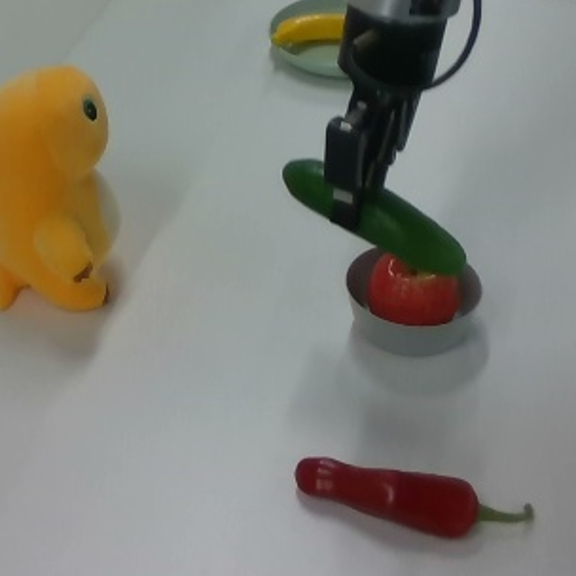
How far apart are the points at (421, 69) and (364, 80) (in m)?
0.042
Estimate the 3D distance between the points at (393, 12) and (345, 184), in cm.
13.8
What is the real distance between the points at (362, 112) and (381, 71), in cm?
3.4
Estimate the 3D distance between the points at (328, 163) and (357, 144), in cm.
3.4
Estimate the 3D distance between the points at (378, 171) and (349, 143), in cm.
10.5
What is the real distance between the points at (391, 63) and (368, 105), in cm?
3.6
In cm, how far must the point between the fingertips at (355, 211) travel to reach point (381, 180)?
3.4
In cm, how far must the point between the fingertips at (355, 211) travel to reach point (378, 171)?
3.8
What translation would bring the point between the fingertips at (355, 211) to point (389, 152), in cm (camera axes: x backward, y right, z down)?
1.2, 2.5, -4.8
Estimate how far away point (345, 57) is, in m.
0.875
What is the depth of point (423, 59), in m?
0.855
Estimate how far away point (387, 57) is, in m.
0.851
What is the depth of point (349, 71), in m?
0.874
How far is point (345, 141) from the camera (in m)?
0.861
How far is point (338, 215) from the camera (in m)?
0.922
